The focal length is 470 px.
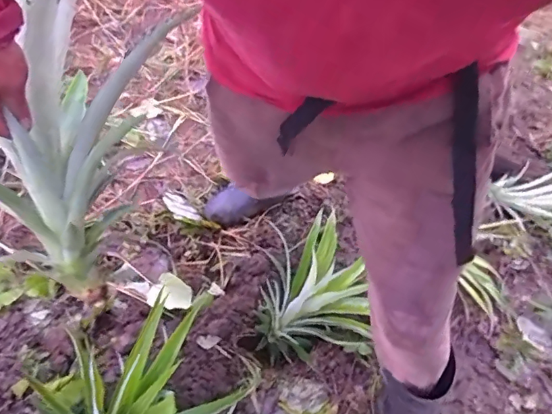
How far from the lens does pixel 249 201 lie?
4.189 feet

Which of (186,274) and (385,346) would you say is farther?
(186,274)

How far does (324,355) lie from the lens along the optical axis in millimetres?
1094

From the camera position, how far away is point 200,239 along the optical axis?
1224mm

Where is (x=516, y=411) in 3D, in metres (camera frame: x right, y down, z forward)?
(0.557, 0.474, 1.085)

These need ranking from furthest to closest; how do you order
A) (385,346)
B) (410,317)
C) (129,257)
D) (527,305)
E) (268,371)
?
1. (527,305)
2. (129,257)
3. (268,371)
4. (385,346)
5. (410,317)

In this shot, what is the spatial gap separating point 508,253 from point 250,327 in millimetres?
815

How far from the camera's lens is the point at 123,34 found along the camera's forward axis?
67.20 inches

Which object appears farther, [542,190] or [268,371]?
[542,190]

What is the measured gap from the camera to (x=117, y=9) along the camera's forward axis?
185.7 cm

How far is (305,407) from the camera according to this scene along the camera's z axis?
101.3cm

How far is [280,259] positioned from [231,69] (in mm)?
734

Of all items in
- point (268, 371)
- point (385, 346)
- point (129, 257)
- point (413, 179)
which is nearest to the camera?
point (413, 179)

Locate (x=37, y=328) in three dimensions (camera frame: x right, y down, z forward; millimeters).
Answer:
(-517, 264, 1017)

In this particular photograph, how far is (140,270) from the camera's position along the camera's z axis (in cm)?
117.3

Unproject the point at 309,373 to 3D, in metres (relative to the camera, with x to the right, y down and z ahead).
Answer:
(0.076, 0.379, 1.068)

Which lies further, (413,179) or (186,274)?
(186,274)

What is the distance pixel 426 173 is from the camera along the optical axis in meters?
0.534

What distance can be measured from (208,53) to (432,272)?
0.392 metres

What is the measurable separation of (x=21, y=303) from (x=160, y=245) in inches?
13.32

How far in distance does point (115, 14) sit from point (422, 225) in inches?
65.82

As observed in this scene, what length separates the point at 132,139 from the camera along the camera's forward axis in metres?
1.439

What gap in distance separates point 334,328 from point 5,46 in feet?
2.962
